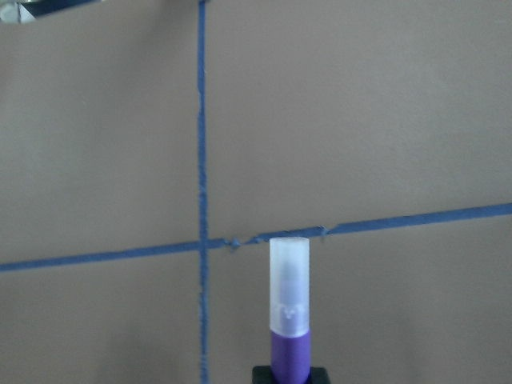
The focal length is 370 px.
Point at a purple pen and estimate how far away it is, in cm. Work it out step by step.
Location: (290, 360)
Edge pixels: (269, 310), (308, 310)
Apparent size = 308 - 269 = 39 px
Physical size ≈ 1.5 cm
Depth = focal length * physical size / apparent size = 370 * 1.5 / 39 = 14.2 cm
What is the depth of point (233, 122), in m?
0.434
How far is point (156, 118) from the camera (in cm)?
46.5
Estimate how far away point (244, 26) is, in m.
0.486
